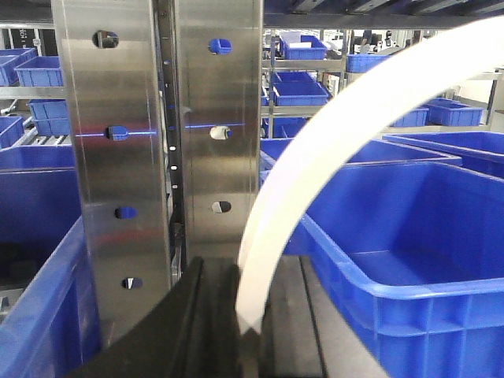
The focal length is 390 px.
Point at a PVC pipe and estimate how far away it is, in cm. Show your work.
Position in the image: (291, 182)
Opposite edges: (241, 273), (469, 23)
Apparent size = sqrt((469 - 241)**2 + (273 - 23)**2) = 338 px
True size ~ 7.7 cm
Depth = focal length * true size / apparent size = 390 * 7.7 / 338 = 8.9 cm
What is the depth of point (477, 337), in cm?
26.3
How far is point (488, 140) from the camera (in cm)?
108.0
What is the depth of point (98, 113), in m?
0.208
